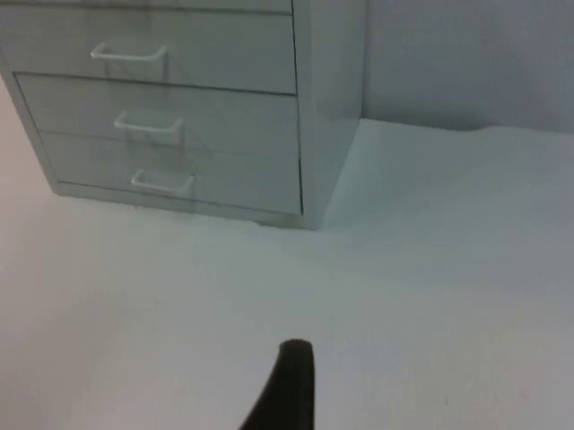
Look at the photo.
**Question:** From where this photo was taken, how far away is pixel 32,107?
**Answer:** 59.2cm

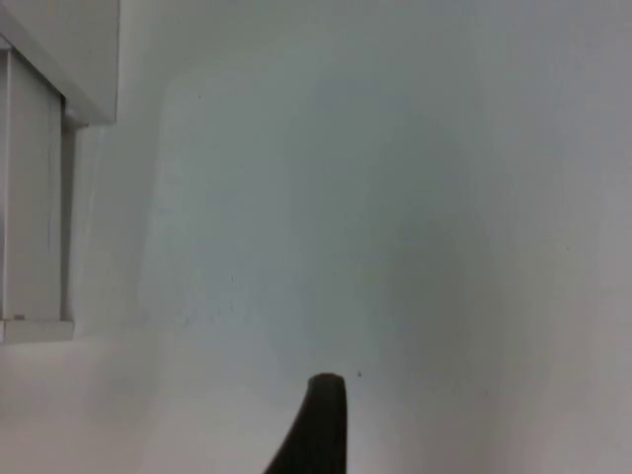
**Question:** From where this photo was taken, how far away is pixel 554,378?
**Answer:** 35.3cm

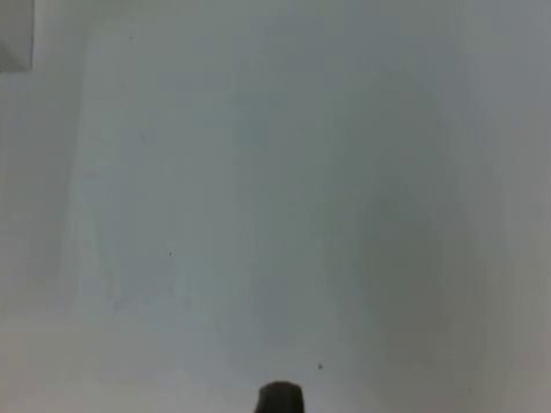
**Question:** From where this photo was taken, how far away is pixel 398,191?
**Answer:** 38.3cm

